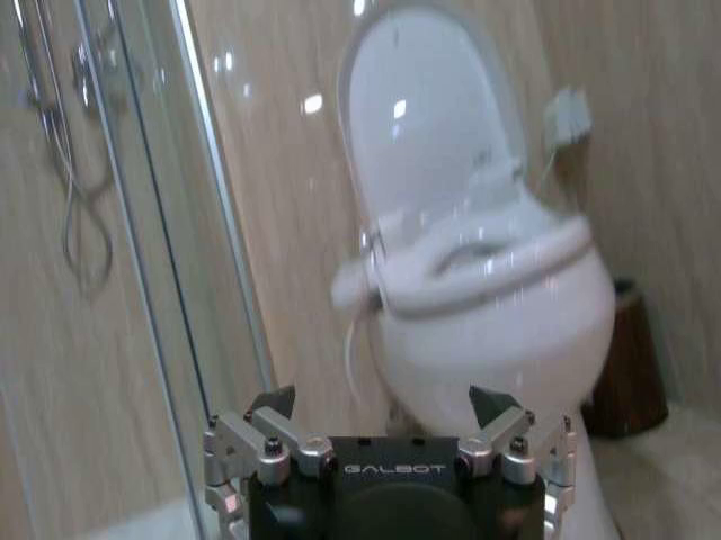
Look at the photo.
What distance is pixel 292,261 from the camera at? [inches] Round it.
About 46 in.

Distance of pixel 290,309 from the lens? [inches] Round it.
About 46 in.

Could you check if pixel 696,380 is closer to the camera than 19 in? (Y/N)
N.

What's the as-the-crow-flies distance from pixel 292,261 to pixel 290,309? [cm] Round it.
About 12 cm.

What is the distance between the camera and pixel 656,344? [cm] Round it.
About 92 cm.

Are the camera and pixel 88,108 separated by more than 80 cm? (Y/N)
Y.

